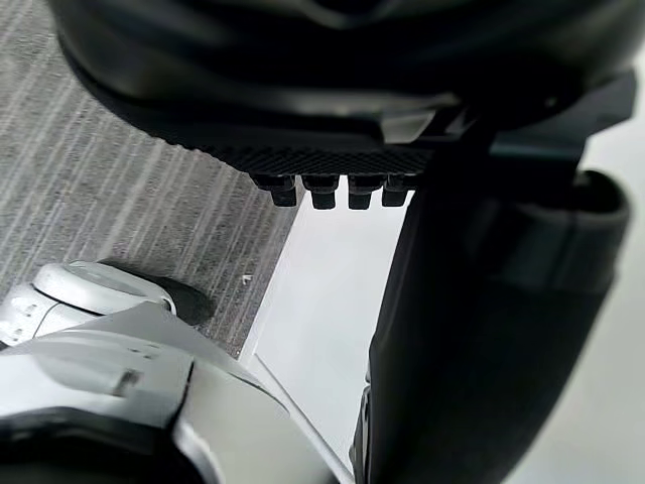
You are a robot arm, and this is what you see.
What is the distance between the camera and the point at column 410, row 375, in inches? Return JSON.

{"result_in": 2.4}

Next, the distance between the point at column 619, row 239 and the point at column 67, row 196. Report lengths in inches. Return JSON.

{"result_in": 26.4}

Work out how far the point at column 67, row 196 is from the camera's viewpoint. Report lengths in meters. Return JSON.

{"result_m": 0.498}

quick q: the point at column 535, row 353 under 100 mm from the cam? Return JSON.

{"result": true}

